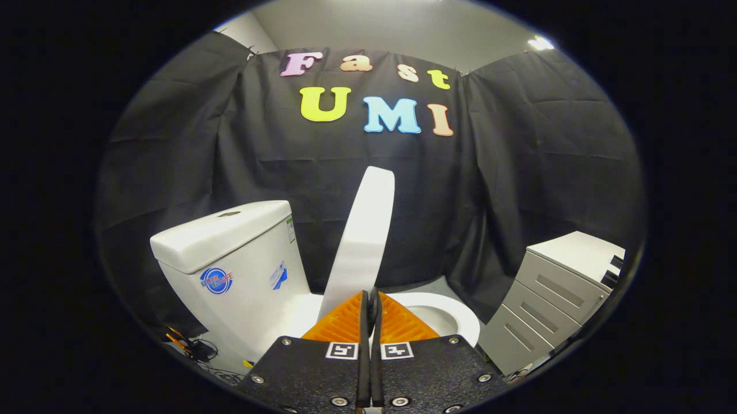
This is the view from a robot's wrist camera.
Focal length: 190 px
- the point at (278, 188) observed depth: 0.901 metres
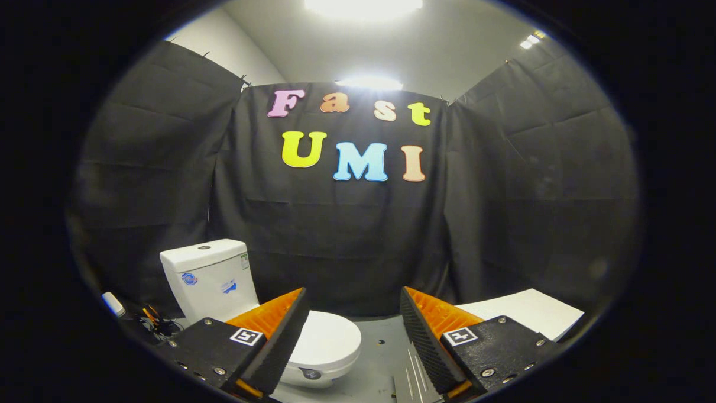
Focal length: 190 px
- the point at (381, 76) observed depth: 2.434 metres
